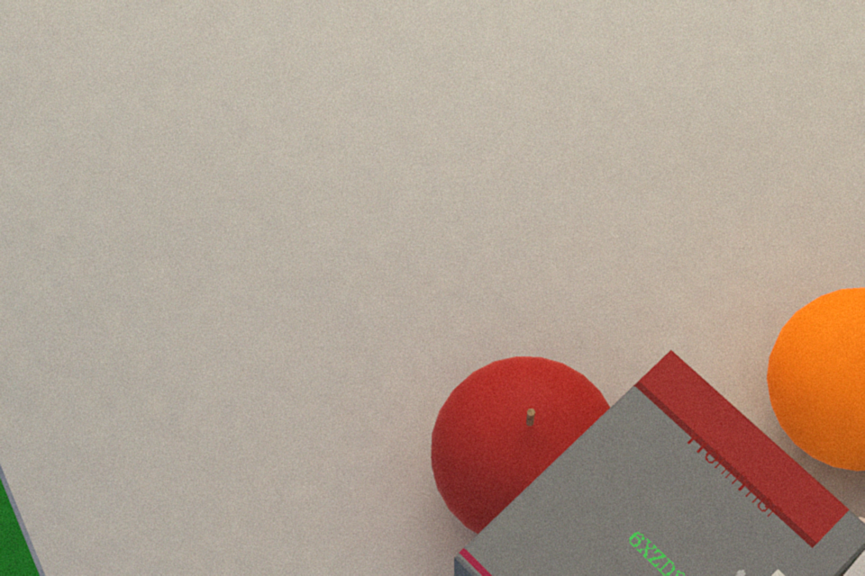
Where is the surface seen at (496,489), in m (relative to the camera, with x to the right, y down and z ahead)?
(0.021, 0.065, 0.552)

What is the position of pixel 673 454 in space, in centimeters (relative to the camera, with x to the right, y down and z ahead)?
(5.5, 3.8, 38.4)

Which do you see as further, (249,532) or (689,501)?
(249,532)

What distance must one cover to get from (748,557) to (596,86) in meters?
0.330

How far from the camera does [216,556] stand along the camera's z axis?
597 millimetres

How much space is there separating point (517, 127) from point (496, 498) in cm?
17.5

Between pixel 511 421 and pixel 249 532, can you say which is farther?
pixel 249 532

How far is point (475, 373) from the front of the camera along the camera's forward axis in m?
0.577

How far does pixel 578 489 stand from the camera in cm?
38.1

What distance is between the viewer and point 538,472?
0.549 m

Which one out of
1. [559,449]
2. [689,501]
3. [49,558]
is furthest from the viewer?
[49,558]

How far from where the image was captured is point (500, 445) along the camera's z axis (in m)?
0.551

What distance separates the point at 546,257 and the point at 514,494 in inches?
4.83

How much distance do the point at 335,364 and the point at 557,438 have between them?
109 mm

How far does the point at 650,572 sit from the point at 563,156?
0.310 meters

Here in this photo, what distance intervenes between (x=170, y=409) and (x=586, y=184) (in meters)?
0.180

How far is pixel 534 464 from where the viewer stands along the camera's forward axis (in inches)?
21.60

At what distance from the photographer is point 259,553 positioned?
598mm

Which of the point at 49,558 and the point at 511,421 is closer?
the point at 511,421

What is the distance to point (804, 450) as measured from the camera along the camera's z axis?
0.591 meters

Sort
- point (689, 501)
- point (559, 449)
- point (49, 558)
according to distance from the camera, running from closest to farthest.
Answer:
1. point (689, 501)
2. point (559, 449)
3. point (49, 558)

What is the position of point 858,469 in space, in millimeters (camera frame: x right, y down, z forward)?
(146, 62, 582)

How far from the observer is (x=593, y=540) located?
0.376 m
